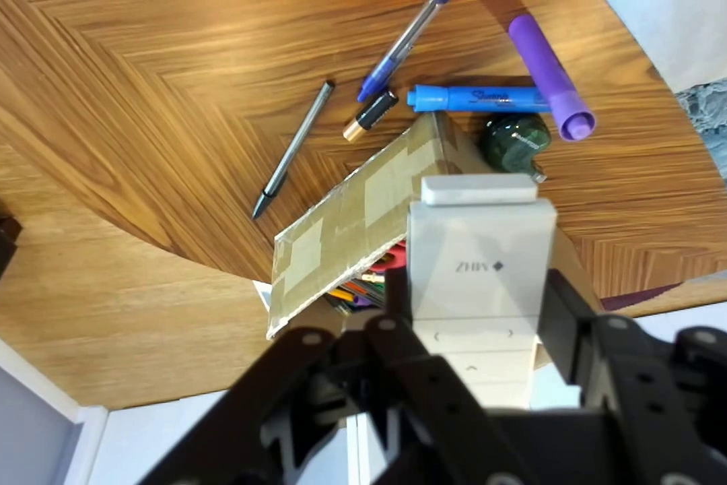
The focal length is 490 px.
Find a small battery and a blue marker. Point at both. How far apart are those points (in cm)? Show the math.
Small battery: at (377, 106), depth ≈ 34.5 cm
Blue marker: at (429, 98), depth ≈ 33.9 cm
Gap across the image ≈ 3.5 cm
Depth gap = 34.5 - 33.9 = 0.6 cm
Straight-line distance = sqrt(gap across the image^2 + depth gap^2) = sqrt(3.5^2 + 0.6^2) = 3.6 cm
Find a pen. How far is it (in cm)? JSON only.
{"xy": [279, 176], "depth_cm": 39.0}
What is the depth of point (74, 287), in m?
1.743
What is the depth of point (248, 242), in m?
0.452
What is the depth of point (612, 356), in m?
0.105
